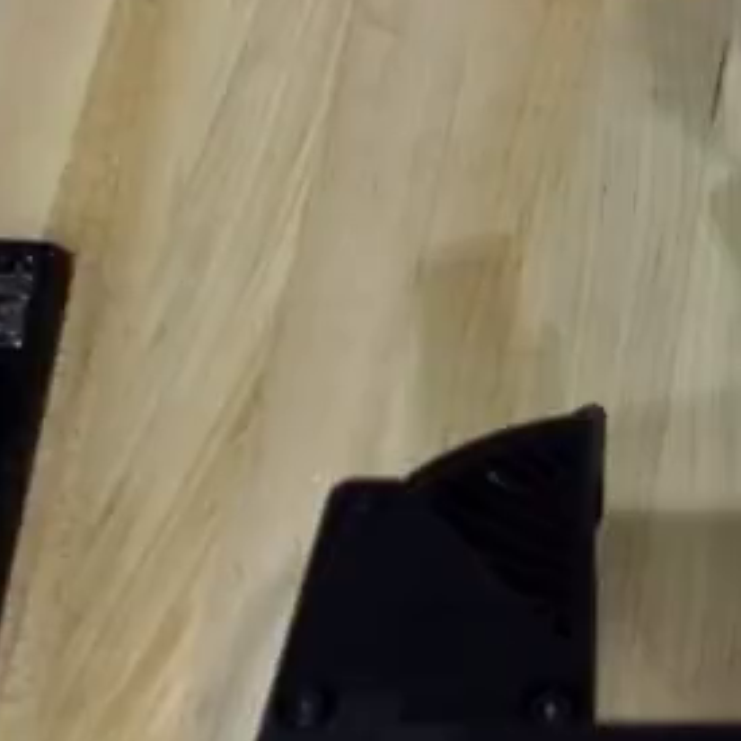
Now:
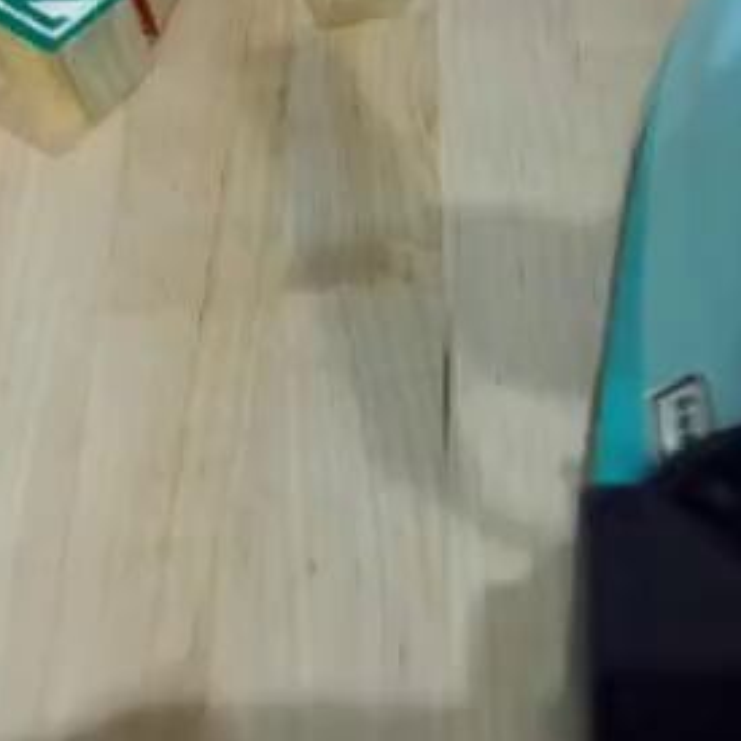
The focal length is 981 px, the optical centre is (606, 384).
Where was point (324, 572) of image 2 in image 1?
[612, 194]
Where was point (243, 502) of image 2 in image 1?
[563, 137]
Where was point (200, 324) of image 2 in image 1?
[547, 6]
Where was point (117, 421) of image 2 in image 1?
[484, 69]
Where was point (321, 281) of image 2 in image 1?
out of view
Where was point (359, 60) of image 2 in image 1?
out of view
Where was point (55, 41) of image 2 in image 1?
out of view
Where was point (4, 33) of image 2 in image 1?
out of view
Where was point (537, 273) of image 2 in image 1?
out of view
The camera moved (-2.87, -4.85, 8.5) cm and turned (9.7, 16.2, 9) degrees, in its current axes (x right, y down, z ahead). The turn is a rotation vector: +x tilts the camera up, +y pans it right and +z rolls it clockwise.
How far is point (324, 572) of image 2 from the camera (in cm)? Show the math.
In image 1: (612, 194)
Lens distortion: small
Without the rotation = (612, 194) rotated by (-9.7, -16.2, -9) degrees = (313, 382)
Shift in y = 382 - 572 = -190 px
Pixels from centre = 382 - 384 = -2 px
Depth = (focal length * move down - pixels from centre * move ahead) / shift = (981 * (-4.85) - (-2) * 8.5) / (-190) = (-4757.85 - (-17)) / (-190) = -4740.85 / (-190) = 25.0 cm
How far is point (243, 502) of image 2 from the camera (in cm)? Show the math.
In image 1: (563, 137)
Lens distortion: small
Without the rotation = (563, 137) rotated by (-9.7, -16.2, -9) degrees = (252, 331)
Shift in y = 331 - 502 = -171 px
Pixels from centre = 331 - 384 = -53 px
Depth = (focal length * move down - pixels from centre * move ahead) / shift = (981 * (-4.85) - (-53) * 8.5) / (-171) = (-4757.85 - (-450.5)) / (-171) = -4307.35 / (-171) = 25.2 cm
